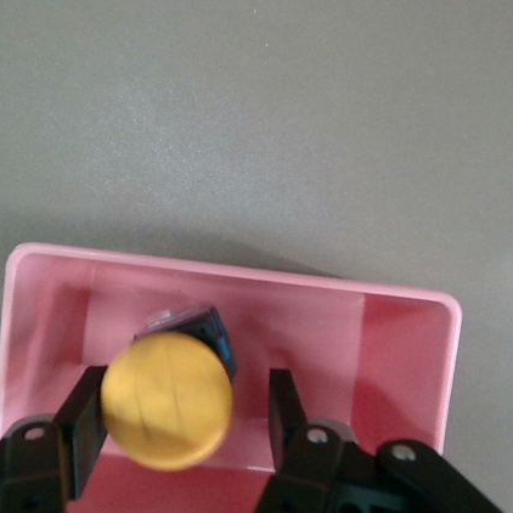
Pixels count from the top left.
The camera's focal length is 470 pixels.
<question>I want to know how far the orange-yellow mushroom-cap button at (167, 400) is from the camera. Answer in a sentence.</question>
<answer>In camera coordinates, the orange-yellow mushroom-cap button at (167, 400) has a depth of 13.2 centimetres.</answer>
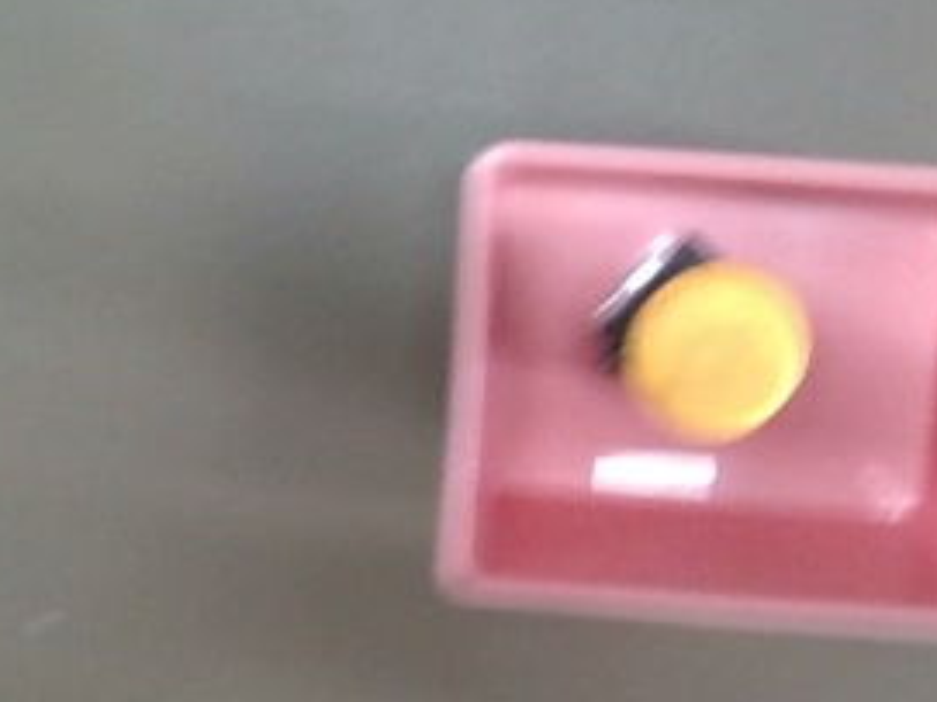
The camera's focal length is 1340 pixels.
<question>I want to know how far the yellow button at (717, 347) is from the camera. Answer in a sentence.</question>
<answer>In camera coordinates, the yellow button at (717, 347) has a depth of 30.0 centimetres.</answer>
